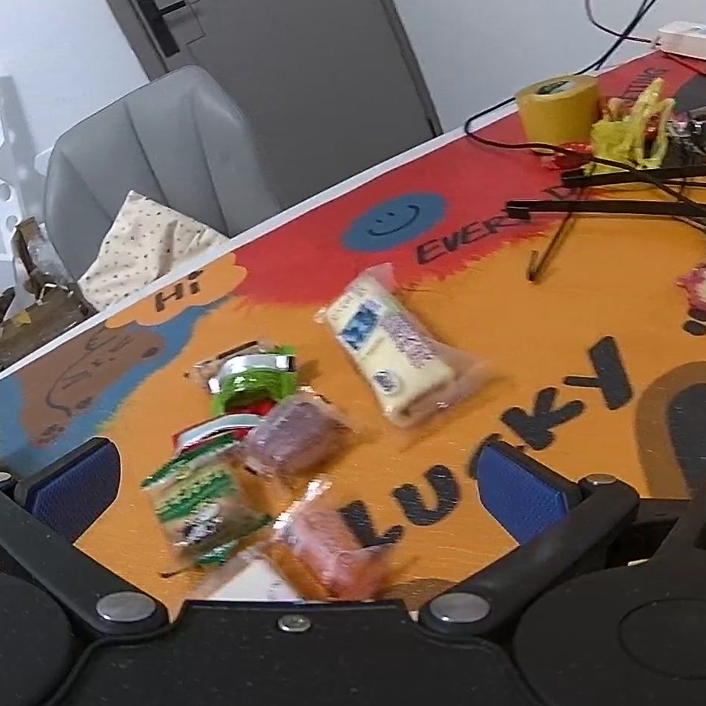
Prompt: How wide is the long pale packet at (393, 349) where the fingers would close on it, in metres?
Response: 0.044m.

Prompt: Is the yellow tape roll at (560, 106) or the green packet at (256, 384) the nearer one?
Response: The green packet.

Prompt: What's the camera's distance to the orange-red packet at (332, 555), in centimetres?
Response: 22.5cm.

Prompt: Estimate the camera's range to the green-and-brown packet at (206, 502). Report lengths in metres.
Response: 0.279m.

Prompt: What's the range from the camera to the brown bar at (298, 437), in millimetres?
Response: 289mm.

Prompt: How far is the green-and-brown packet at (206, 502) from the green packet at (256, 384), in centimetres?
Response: 8.7cm.

